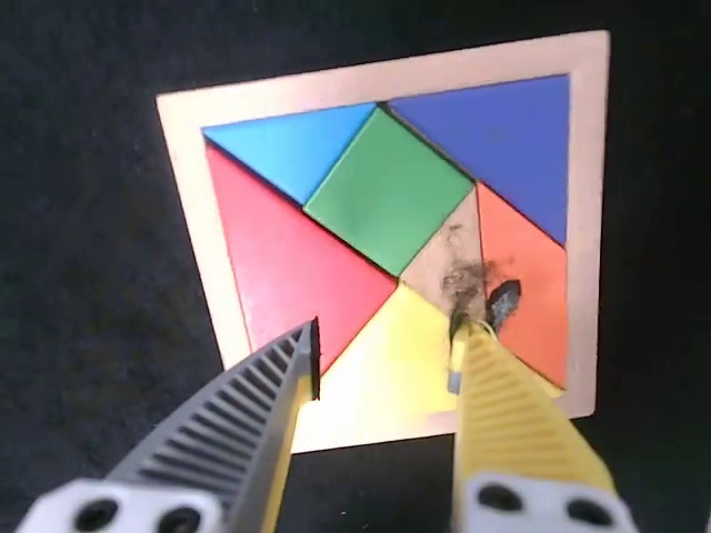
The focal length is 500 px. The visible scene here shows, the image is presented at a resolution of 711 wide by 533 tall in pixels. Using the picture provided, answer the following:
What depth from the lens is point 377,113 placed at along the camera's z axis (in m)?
0.138

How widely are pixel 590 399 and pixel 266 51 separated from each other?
15.0 cm

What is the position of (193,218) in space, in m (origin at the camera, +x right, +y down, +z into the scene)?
(-0.044, -0.012, 0.150)

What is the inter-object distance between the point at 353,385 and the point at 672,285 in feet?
0.346

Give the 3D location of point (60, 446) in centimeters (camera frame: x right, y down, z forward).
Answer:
(-10.3, 6.8, 18.5)

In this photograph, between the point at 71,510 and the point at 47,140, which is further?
the point at 47,140

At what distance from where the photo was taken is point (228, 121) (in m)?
0.141

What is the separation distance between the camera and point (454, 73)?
0.134m

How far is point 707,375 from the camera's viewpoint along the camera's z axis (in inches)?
6.69

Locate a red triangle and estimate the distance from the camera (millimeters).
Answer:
(294, 261), 154 millimeters

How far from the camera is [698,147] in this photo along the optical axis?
14.3 cm

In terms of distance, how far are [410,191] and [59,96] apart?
0.102m

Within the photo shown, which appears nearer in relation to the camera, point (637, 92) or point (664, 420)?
point (637, 92)

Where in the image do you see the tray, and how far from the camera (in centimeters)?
[187, 144], 14.3 centimeters

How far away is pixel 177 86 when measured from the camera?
0.459 ft

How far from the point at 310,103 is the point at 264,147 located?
0.018 meters

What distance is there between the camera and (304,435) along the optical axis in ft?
0.580

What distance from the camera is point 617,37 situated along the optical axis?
0.133 meters

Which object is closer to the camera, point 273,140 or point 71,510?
point 71,510
